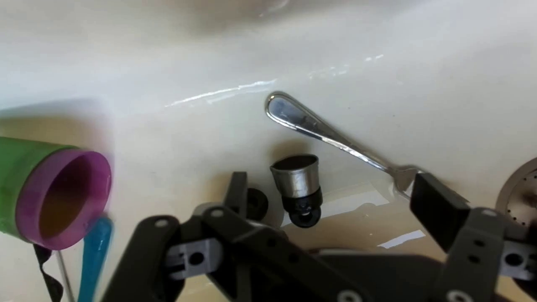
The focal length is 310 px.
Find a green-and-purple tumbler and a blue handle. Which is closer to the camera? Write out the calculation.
Green-and-purple tumbler: at (31, 203), depth: about 20.5 cm
Blue handle: at (95, 256), depth: about 29.1 cm
Comparison: 20.5 < 29.1
Closer to the camera: green-and-purple tumbler
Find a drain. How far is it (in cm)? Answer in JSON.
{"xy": [518, 197], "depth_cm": 29.8}
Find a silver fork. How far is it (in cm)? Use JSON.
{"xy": [336, 141], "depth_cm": 27.8}
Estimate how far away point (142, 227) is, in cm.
10.6
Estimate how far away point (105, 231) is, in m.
0.286
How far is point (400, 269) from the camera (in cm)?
8.9
